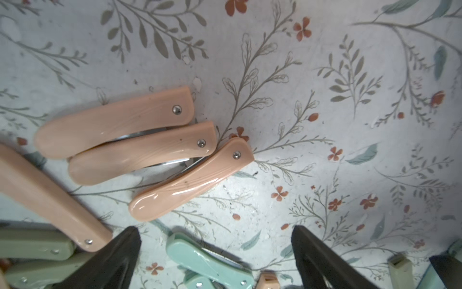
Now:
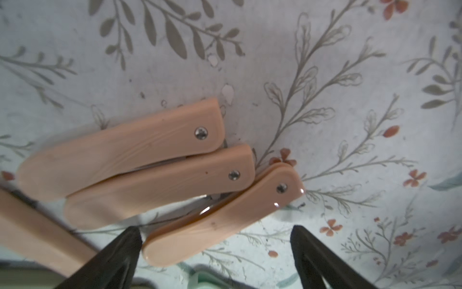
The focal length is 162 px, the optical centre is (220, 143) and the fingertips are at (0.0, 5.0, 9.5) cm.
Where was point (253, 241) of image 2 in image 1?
[220, 204]
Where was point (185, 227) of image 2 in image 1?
[164, 185]
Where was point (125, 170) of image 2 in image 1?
[120, 136]
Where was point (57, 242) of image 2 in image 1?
[60, 199]
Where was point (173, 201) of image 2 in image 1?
[156, 163]
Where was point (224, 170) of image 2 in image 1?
[193, 138]
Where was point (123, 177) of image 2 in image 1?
[118, 142]
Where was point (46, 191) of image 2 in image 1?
[58, 151]
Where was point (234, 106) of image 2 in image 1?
[202, 93]
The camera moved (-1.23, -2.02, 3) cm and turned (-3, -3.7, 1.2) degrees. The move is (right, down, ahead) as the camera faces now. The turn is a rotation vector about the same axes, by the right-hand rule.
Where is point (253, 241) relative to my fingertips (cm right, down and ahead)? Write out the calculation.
Match in image 1: (220, 204)
Lens distortion: small
With the camera's turn undone = (220, 204) rotated by (3, 3.7, -1.2) degrees = (232, 194)
Parallax in y = 194 − 241 = -47 px
Pixels from centre = 194 − 143 = 51 px
Depth = (focal length × move down − pixels from centre × move ahead) / parallax = (162 × (-2.02) − 51 × 3) / (-47) = (-327.24 − 153) / (-47) = -480.24 / (-47) = 10.2 cm
Right of the camera ≈ 2.1 cm
Down from the camera ≈ 5.8 cm
Offset = (right, down, depth) − fingertips = (2.1, 5.8, 10.2) − (0.0, 5.0, 9.5) = (2.1, 0.8, 0.7) cm
Is that point where the fingertips would close? maybe
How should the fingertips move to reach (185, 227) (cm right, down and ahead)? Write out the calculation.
Match in image 1: (164, 185)
Lens distortion: small
With the camera's turn undone = (164, 185) rotated by (3, 3.7, -1.2) degrees = (177, 176)
Parallax in y = 176 − 227 = -51 px
Pixels from centre = 176 − 143 = 33 px
Depth = (focal length × move down − pixels from centre × move ahead) / parallax = (162 × (-2.02) − 33 × 3) / (-51) = (-327.24 − 99) / (-51) = -426.24 / (-51) = 8.4 cm
Right of the camera ≈ -1.7 cm
Down from the camera ≈ 4.0 cm
Offset = (right, down, depth) − fingertips = (-1.7, 4.0, 8.4) − (0.0, 5.0, 9.5) = (-1.7, -1.0, -1.1) cm
Is that point where the fingertips would close? maybe
